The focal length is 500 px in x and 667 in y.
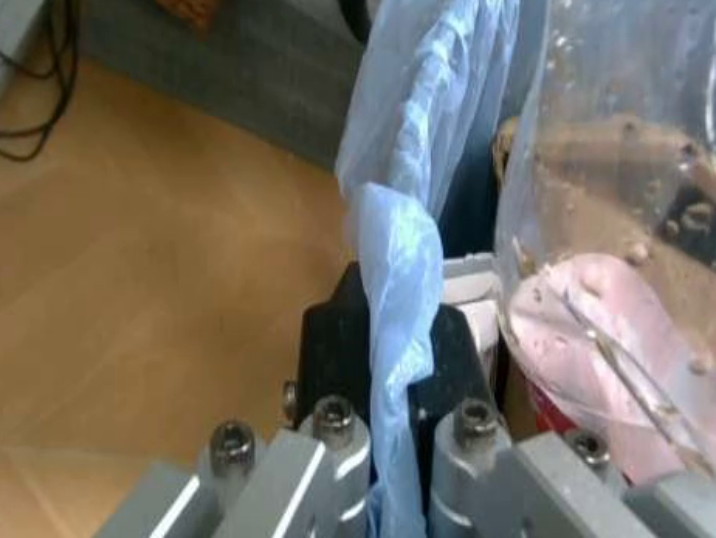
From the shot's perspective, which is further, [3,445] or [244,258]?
[244,258]

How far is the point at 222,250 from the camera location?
3.342ft

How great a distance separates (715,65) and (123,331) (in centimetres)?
88.2

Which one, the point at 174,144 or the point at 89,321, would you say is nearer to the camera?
the point at 89,321

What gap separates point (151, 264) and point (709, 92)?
0.92 metres

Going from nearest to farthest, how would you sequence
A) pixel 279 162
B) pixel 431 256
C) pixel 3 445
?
pixel 431 256, pixel 3 445, pixel 279 162

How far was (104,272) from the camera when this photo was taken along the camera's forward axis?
0.87 metres

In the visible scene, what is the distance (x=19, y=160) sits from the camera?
2.814ft

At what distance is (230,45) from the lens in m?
1.09

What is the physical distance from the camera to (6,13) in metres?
0.89

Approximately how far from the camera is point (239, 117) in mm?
1149

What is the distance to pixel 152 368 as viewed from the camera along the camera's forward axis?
2.803ft

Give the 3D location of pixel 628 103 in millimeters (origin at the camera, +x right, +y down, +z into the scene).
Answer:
(73, -33, 139)

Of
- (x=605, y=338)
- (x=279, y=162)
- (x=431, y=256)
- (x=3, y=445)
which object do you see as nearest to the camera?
(x=431, y=256)

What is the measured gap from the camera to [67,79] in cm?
96.6

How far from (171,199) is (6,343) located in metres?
0.36

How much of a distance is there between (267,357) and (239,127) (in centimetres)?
43.1

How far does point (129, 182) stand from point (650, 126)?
3.219ft

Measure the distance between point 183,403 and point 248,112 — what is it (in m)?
0.53

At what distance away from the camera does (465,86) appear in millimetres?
137

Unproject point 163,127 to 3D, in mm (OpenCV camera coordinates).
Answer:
(-411, -223, 1048)

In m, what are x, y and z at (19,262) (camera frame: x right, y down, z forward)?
(-0.558, -0.008, 0.797)

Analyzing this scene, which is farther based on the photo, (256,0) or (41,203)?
(256,0)
